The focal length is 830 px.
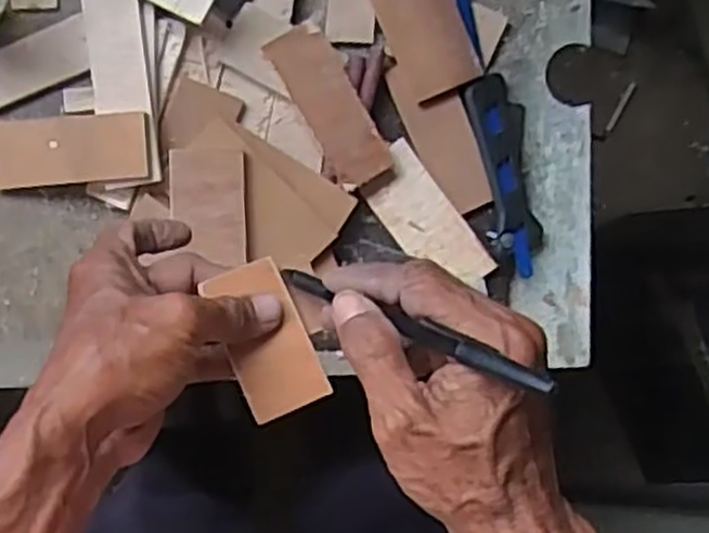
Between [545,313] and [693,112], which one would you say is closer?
[545,313]

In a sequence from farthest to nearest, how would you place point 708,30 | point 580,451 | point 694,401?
point 580,451, point 708,30, point 694,401

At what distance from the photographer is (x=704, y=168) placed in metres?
1.21

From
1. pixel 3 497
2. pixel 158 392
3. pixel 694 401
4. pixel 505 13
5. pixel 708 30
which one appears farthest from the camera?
pixel 708 30

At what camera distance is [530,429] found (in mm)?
326

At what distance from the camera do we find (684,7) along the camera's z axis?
3.812ft

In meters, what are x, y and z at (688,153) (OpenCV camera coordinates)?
(0.462, -0.155, 1.209)

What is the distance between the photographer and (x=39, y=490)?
30.3 centimetres

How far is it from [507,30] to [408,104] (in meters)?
0.09

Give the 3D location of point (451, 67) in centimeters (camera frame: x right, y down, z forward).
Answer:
(6.5, -13.3, 57.6)

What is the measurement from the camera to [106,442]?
32.6 cm

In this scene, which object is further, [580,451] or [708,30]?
[580,451]

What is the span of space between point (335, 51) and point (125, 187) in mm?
166

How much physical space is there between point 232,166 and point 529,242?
211 mm

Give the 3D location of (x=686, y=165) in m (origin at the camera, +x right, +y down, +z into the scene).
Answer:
(0.463, -0.140, 1.217)

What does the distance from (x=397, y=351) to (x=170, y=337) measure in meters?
0.09

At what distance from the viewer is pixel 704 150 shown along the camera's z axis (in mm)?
1198

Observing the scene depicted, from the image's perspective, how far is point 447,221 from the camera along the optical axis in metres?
0.58

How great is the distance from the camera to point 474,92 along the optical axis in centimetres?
58.1

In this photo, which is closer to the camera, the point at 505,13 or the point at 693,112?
the point at 505,13

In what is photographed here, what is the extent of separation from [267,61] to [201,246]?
132 mm

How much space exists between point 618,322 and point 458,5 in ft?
2.05

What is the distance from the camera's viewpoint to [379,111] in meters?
0.58
